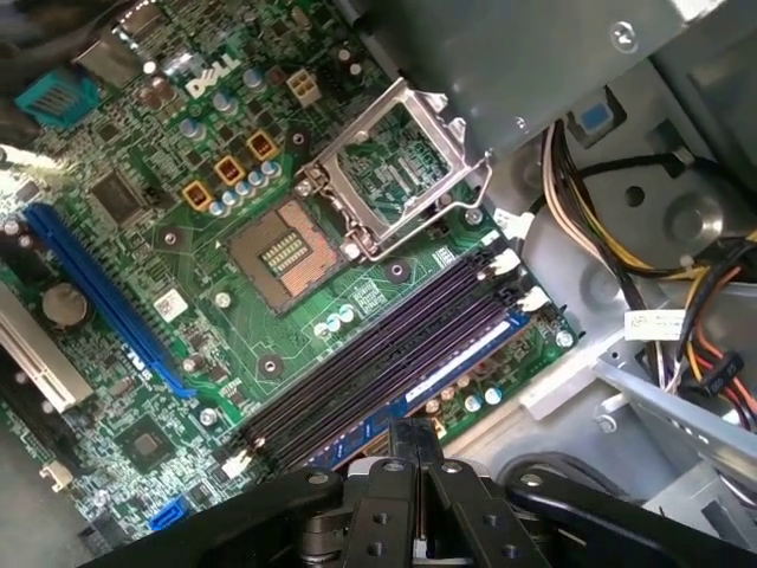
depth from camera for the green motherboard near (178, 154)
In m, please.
0.214 meters
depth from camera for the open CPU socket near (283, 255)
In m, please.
0.217 meters
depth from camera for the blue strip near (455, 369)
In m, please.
0.190 meters
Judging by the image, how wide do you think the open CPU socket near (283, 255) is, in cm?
3.9 centimeters
